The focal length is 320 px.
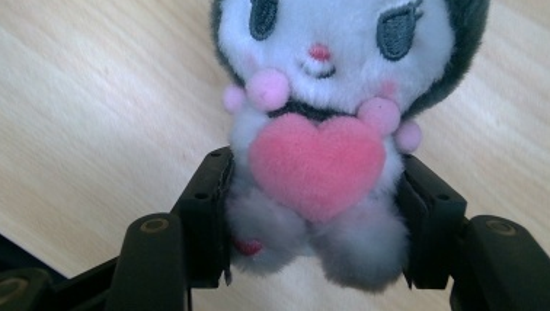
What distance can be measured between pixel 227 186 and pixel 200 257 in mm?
20

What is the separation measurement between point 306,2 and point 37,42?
15.0 cm

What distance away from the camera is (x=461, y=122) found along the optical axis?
157mm

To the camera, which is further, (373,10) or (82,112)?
(82,112)

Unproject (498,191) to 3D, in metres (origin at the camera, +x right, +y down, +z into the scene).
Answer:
(0.118, 0.019, 0.163)

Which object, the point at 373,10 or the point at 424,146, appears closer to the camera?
the point at 373,10

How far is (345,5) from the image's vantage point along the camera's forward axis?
6.7cm

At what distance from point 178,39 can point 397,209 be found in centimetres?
12.7

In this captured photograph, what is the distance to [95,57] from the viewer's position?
155 millimetres

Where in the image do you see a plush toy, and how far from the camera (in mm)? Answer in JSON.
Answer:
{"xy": [323, 131], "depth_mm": 72}

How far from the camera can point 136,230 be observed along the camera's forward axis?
6.6 centimetres

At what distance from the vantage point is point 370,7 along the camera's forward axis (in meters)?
0.067

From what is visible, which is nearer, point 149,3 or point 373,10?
point 373,10

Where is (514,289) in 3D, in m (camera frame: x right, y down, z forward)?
(0.038, 0.021, 0.049)

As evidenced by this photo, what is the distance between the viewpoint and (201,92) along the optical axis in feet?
0.514

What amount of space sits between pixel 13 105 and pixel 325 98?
16.6 centimetres

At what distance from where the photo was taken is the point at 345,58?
2.77 inches

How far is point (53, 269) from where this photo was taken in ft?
0.570
